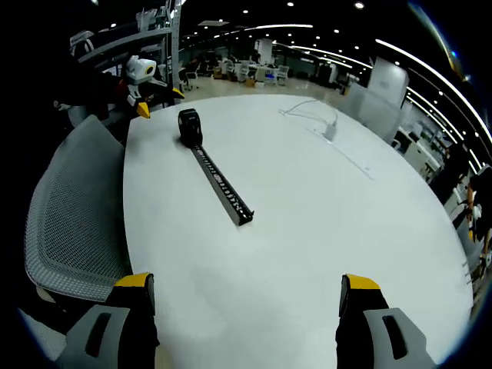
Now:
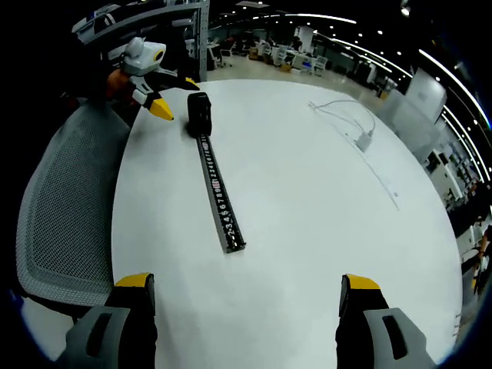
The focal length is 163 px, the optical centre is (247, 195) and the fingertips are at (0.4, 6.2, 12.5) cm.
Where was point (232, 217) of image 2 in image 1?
[238, 201]
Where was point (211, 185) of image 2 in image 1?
[214, 179]
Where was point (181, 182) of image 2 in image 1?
[186, 182]
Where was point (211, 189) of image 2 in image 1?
[215, 182]
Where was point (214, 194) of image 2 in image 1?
[218, 184]
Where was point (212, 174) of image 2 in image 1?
[212, 171]
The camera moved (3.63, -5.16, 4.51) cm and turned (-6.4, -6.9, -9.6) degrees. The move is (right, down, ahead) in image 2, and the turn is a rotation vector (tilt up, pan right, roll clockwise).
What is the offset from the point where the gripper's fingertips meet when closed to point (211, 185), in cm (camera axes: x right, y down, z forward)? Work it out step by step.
In image 1: (214, 179)
Lens distortion: small
Corrected for the turn = (214, 179) rotated by (6.4, 6.9, 9.6) degrees = (238, 157)
Disparity in y = 157 − 185 = -28 px
Pixels from centre = 157 − 195 = -38 px
Depth = (focal length × move down − pixels from centre × move ahead) ÷ disparity = (163 × (-5.16) − (-38) × 4.51) ÷ (-28) = (-841.08 − (-171.38)) ÷ (-28) = -669.7 ÷ (-28) = 23.9 cm
Right of the camera = (x − centre x) × depth ÷ focal length = (211 − 247) × 23.9 ÷ 163 = -5.3 cm
Down from the camera = (y − centre y) × depth ÷ focal length = (185 − 195) × 23.9 ÷ 163 = -1.5 cm
Offset = (right, down, depth) − fingertips = (-5.3, -1.5, 23.9) − (0.4, 6.2, 12.5) = (-5.7, -7.7, 11.4) cm
Would closing now pinch that exact spot? no
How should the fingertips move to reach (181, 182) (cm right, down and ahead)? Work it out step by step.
In image 1: (186, 182)
Lens distortion: small
Corrected for the turn = (186, 182) rotated by (6.4, 6.9, 9.6) degrees = (211, 156)
Disparity in x = 211 − 181 = 30 px
Pixels from centre = 211 − 247 = -36 px
Depth = (focal length × move right − pixels from centre × move ahead) ÷ disparity = (163 × 3.63 − (-36) × 4.51) ÷ 30 = (591.69 − (-162.36)) ÷ 30 = 754.05 ÷ 30 = 25.1 cm
Right of the camera ≈ -10.8 cm
Down from the camera ≈ -2.1 cm
Offset = (right, down, depth) − fingertips = (-10.8, -2.1, 25.1) − (0.4, 6.2, 12.5) = (-11.2, -8.3, 12.6) cm
Would closing now pinch that exact spot? no
